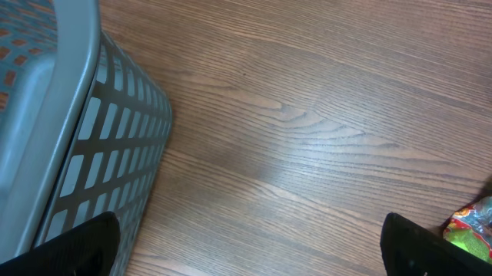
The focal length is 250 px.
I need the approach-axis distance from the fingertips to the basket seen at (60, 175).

Ignoring sideways offset, the basket seen at (60, 175) is ahead of the fingertips along the gripper's axis by 4.5 cm.

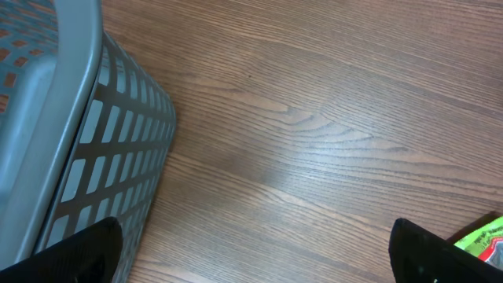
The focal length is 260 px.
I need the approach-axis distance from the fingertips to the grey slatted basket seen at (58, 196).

Ignoring sideways offset, the grey slatted basket seen at (58, 196) is ahead of the fingertips along the gripper's axis by 4.2 cm.

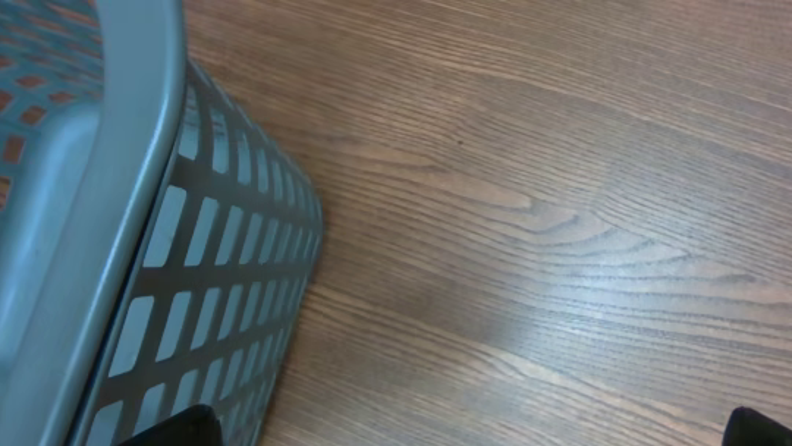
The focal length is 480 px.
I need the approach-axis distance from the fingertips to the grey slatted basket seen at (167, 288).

Ignoring sideways offset, the grey slatted basket seen at (167, 288) is ahead of the fingertips along the gripper's axis by 7.9 cm.

